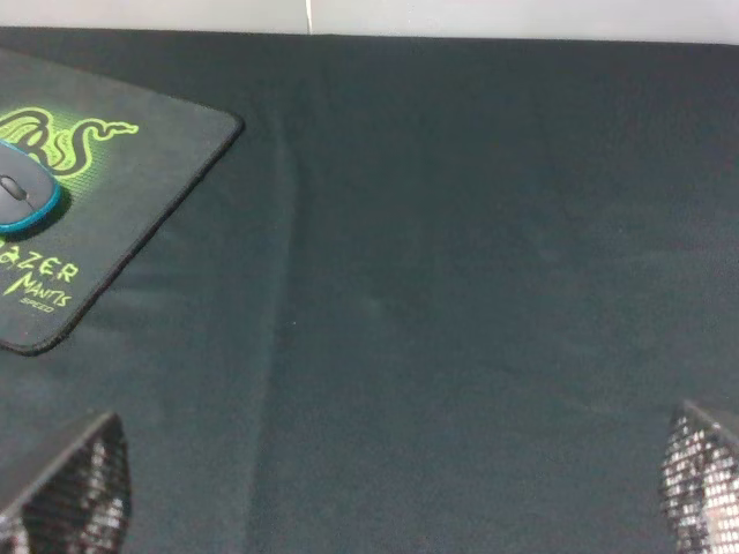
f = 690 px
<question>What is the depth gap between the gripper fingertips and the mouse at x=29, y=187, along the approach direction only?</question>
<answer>36.8 cm</answer>
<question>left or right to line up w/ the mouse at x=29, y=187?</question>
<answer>Left</answer>
